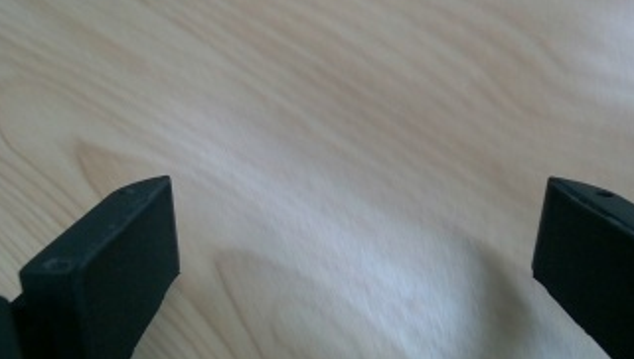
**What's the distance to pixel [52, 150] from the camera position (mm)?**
About 129 millimetres from the camera.

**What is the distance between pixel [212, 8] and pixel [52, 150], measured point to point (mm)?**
~75 millimetres

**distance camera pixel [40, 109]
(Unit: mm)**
It's roughly 136 millimetres from the lens.

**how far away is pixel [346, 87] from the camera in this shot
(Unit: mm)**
Its depth is about 141 millimetres.

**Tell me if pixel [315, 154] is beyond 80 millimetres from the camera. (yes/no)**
yes

